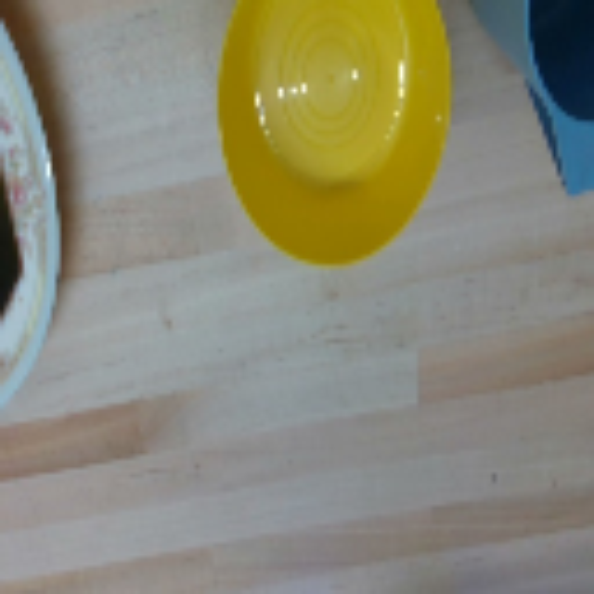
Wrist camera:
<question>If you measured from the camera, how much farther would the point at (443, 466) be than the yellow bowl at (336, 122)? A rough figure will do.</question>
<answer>8 centimetres</answer>
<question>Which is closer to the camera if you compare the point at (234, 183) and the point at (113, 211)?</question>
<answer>The point at (234, 183)</answer>
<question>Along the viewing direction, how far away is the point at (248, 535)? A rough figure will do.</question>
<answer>43 centimetres</answer>
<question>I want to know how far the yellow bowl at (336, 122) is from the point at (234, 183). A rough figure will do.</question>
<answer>7 centimetres</answer>
